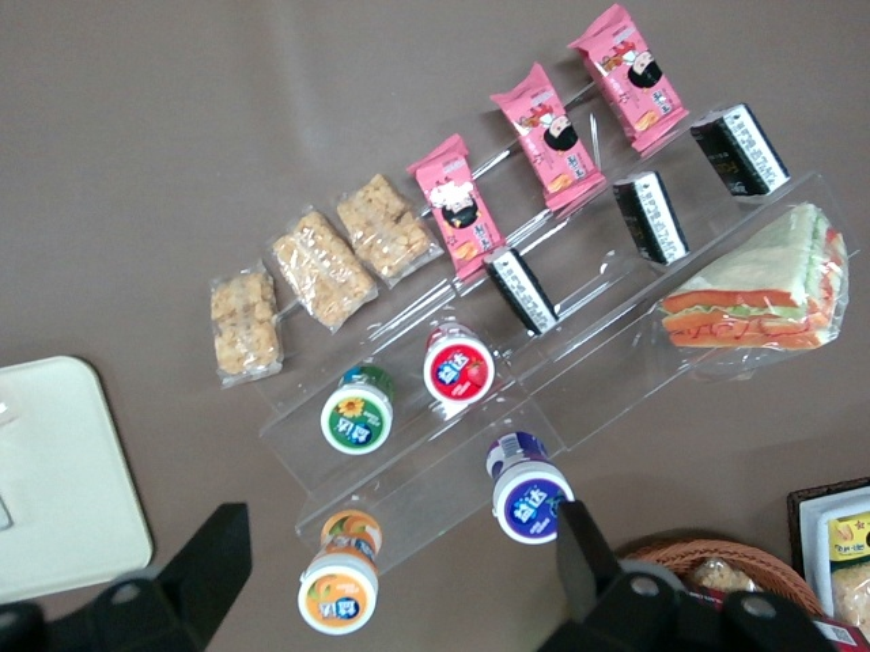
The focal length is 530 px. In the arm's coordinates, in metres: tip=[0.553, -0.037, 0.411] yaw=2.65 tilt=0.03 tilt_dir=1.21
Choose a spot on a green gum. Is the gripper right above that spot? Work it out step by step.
Green gum: at (355, 414)
Where the gripper would land: (429, 338)
Error right in the picture ≈ -0.058 m
Error up in the picture ≈ -0.054 m
Picture right, in the arm's axes = (cos(yaw), sin(yaw)) = (cos(2.65), sin(2.65)) = (-0.882, 0.472)
Picture up, in the arm's axes = (-sin(yaw), cos(yaw)) = (-0.472, -0.882)
Move = error right · picture right + error up · picture up = -0.058 · (-0.882, 0.472) + (-0.054) · (-0.472, -0.882) = (0.077, 0.020) m
Goal = tip + move = (0.553, -0.037) + (0.077, 0.020) = (0.630, -0.017) m
Length of the move = √(0.077² + 0.020²) = 0.080 m
Lined up (within 0.02 m)? 0.080 ≥ 0.02, so no
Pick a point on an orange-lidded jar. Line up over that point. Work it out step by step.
Orange-lidded jar: at (336, 592)
Where the gripper would land: (429, 338)
Error right in the picture ≈ -0.067 m
Error up in the picture ≈ -0.164 m
Picture right, in the arm's axes = (cos(yaw), sin(yaw)) = (cos(2.65), sin(2.65)) = (-0.882, 0.472)
Picture up, in the arm's axes = (-sin(yaw), cos(yaw)) = (-0.472, -0.882)
Move = error right · picture right + error up · picture up = -0.067 · (-0.882, 0.472) + (-0.164) · (-0.472, -0.882) = (0.137, 0.113) m
Goal = tip + move = (0.553, -0.037) + (0.137, 0.113) = (0.690, 0.076) m
Length of the move = √(0.137² + 0.113²) = 0.178 m
Lined up before moving (within 0.02 m)? 0.178 ≥ 0.02, so no
